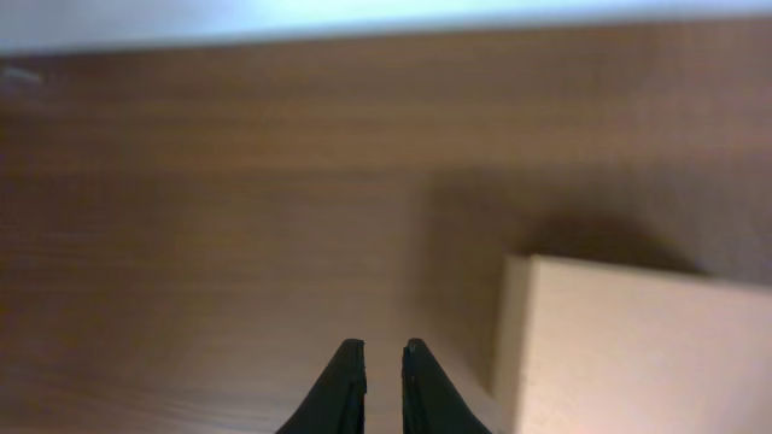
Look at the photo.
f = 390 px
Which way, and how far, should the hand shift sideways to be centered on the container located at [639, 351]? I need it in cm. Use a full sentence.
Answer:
Measured sideways from the fingers, the position of the container located at [639, 351] is 16.4 cm right.
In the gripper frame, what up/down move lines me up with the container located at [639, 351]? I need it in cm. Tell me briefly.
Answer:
It's 11.5 cm down.
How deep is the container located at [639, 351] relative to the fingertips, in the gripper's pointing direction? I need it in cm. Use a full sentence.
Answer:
The fingertips would draw even with the container located at [639, 351] after a forward move of 11.7 cm.
